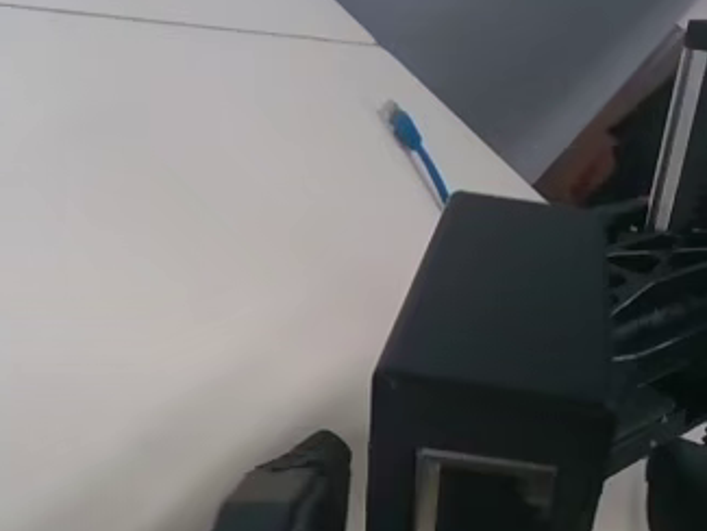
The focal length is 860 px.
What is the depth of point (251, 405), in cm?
28.6
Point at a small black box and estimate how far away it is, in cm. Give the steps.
Pixel: (488, 394)
Endpoints: (369, 494), (590, 529)
Apparent size = √((590 - 369)² + (529 - 494)²) = 224 px
Actual size ≈ 2.3 cm
Distance = focal length × actual size / apparent size = 860 × 2.3 / 224 = 8.8 cm
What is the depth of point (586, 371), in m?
0.085
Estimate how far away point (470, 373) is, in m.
0.083
